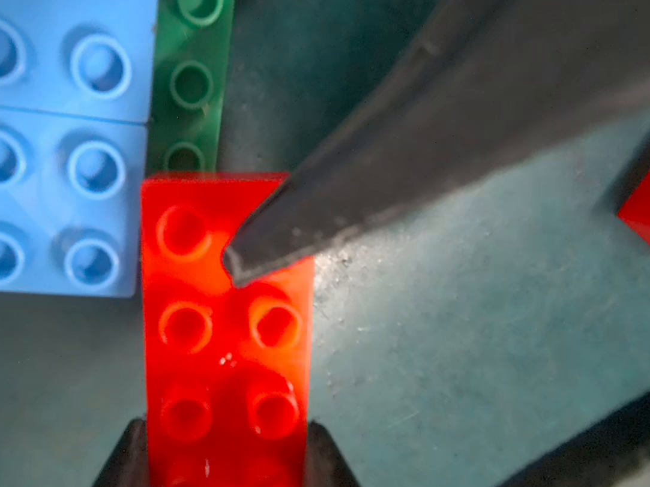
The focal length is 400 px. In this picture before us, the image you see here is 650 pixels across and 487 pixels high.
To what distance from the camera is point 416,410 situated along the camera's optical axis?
16.4cm

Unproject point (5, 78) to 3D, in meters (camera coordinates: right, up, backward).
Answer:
(-0.056, 0.027, -0.059)

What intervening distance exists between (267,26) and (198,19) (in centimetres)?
2.5

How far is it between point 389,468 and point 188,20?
161 millimetres

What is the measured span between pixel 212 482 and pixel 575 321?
0.149 metres

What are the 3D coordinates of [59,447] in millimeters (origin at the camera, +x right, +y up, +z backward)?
(-83, -61, -114)

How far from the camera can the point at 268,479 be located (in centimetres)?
8.9

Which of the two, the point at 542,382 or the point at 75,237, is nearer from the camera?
the point at 75,237

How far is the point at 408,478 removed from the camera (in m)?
0.174

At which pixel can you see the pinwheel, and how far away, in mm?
[45,132], 65 mm

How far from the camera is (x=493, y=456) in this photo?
0.613 ft

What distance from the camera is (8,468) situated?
0.359 feet

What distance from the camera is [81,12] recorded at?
0.062m

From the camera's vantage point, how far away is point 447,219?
0.143 metres

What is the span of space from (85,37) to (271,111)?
55 mm

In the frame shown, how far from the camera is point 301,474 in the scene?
0.091m

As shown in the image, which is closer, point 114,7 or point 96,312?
point 114,7

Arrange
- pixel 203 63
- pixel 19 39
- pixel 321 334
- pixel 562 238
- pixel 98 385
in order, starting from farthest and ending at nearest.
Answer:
pixel 562 238
pixel 321 334
pixel 98 385
pixel 203 63
pixel 19 39
